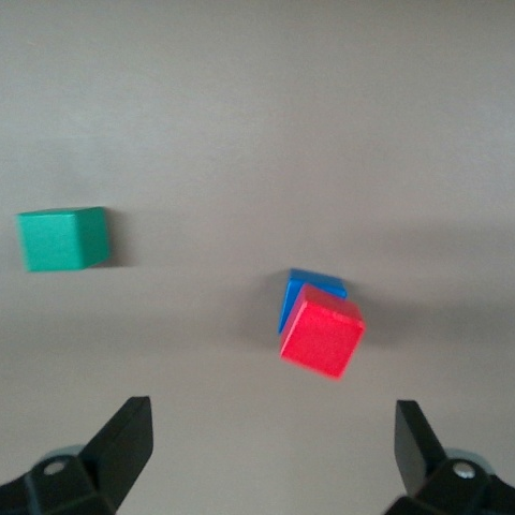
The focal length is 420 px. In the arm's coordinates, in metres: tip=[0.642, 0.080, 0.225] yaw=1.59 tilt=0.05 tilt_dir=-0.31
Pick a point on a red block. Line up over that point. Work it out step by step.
Red block: at (325, 326)
Where the gripper would land: (293, 300)
Error right in the picture ≈ 0.024 m
Error up in the picture ≈ -0.010 m
Picture right, in the arm's axes = (cos(yaw), sin(yaw)) = (cos(1.59), sin(1.59)) = (-0.019, 1.000)
Picture up, in the arm's axes = (-sin(yaw), cos(yaw)) = (-1.000, -0.019)
Move = error right · picture right + error up · picture up = 0.024 · (-0.019, 1.000) + (-0.010) · (-1.000, -0.019) = (0.010, 0.024) m
New position = tip + move = (0.642, 0.080) + (0.010, 0.024) = (0.652, 0.104) m
Length of the move = √(0.010² + 0.024²) = 0.026 m
Lined up before the move (within 0.02 m)? 0.026 ≥ 0.02, so no
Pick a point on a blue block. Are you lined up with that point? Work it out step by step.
Blue block: at (332, 284)
Where the gripper would land: (293, 300)
Error right in the picture ≈ 0.033 m
Error up in the picture ≈ 0.002 m
Picture right, in the arm's axes = (cos(yaw), sin(yaw)) = (cos(1.59), sin(1.59)) = (-0.019, 1.000)
Picture up, in the arm's axes = (-sin(yaw), cos(yaw)) = (-1.000, -0.019)
Move = error right · picture right + error up · picture up = 0.033 · (-0.019, 1.000) + 0.002 · (-1.000, -0.019) = (-0.003, 0.033) m
New position = tip + move = (0.642, 0.080) + (-0.003, 0.033) = (0.639, 0.113) m
Length of the move = √((-0.003)² + 0.033²) = 0.033 m
Lined up (within 0.02 m)? 0.033 ≥ 0.02, so no
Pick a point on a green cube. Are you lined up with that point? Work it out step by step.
Green cube: at (60, 238)
Where the gripper would land: (293, 300)
Error right in the picture ≈ -0.189 m
Error up in the picture ≈ 0.050 m
Picture right, in the arm's axes = (cos(yaw), sin(yaw)) = (cos(1.59), sin(1.59)) = (-0.019, 1.000)
Picture up, in the arm's axes = (-sin(yaw), cos(yaw)) = (-1.000, -0.019)
Move = error right · picture right + error up · picture up = -0.189 · (-0.019, 1.000) + 0.050 · (-1.000, -0.019) = (-0.046, -0.190) m
New position = tip + move = (0.642, 0.080) + (-0.046, -0.190) = (0.596, -0.110) m
Length of the move = √((-0.046)² + (-0.190)²) = 0.195 m
Lined up (within 0.02 m)? 0.195 ≥ 0.02, so no
